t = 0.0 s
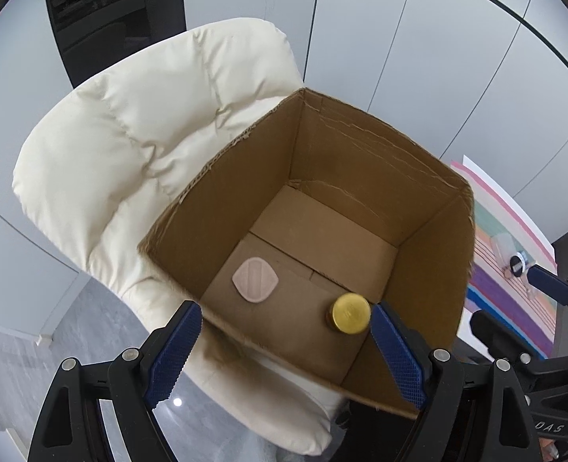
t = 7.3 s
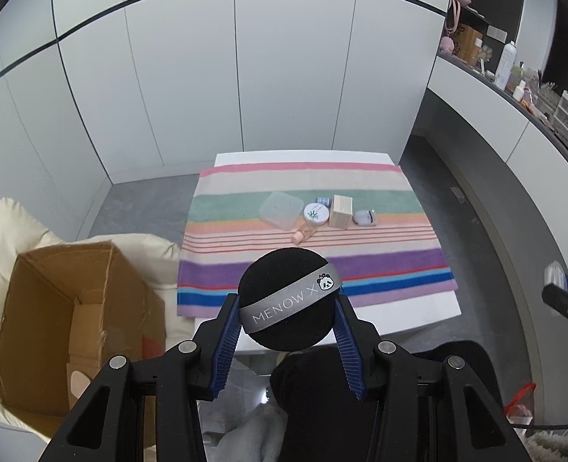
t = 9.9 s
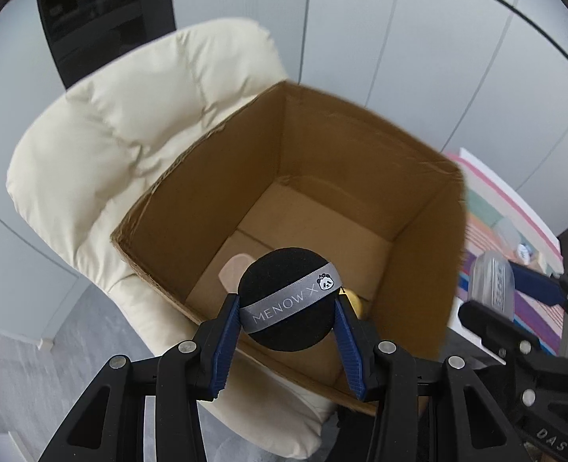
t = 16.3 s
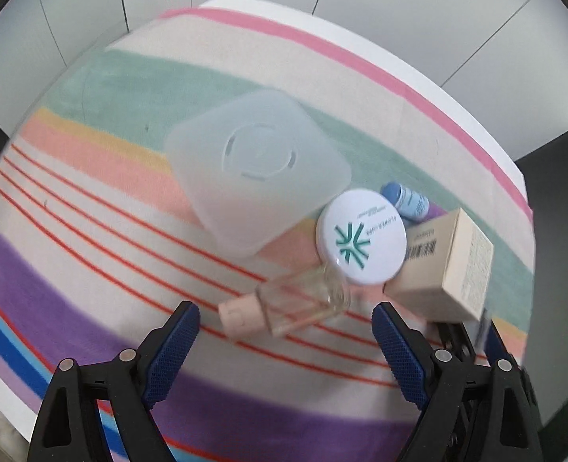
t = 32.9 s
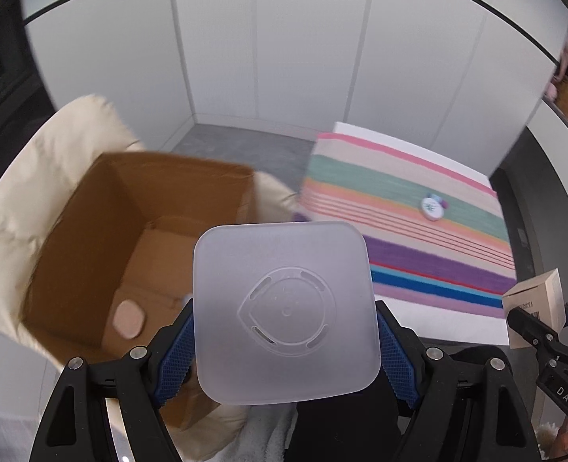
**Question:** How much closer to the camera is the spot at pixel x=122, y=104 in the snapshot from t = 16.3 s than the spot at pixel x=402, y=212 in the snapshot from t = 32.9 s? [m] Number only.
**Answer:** 0.350

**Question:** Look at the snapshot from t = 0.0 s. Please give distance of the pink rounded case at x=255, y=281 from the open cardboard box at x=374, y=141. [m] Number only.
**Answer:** 0.269

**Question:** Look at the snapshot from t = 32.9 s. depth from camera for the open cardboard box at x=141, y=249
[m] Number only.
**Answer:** 0.444

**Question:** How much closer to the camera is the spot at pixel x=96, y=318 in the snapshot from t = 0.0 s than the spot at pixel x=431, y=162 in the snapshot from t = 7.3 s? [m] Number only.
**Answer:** 0.826

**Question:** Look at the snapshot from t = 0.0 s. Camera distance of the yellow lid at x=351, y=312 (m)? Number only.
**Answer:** 0.308

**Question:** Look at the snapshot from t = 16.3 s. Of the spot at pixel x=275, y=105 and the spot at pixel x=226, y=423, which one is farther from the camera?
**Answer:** spot at pixel x=275, y=105

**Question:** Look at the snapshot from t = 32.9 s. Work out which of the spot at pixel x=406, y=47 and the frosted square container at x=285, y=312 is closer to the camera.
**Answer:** frosted square container at x=285, y=312

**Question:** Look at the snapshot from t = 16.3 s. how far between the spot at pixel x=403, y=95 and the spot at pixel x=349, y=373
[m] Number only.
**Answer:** 0.243

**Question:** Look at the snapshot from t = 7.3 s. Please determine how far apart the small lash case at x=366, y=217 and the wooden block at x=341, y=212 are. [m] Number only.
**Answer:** 0.081

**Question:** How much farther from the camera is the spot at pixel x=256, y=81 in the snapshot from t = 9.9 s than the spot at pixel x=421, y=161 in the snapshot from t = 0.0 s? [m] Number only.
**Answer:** 0.083

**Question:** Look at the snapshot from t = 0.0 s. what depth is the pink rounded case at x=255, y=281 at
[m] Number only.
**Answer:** 0.362

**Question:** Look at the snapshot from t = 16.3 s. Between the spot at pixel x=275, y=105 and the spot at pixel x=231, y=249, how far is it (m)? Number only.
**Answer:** 0.102

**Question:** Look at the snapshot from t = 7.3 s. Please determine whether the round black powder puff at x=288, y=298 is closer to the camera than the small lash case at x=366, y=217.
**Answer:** Yes

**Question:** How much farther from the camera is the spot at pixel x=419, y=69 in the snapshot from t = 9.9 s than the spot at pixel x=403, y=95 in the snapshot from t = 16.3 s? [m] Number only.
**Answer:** 0.596

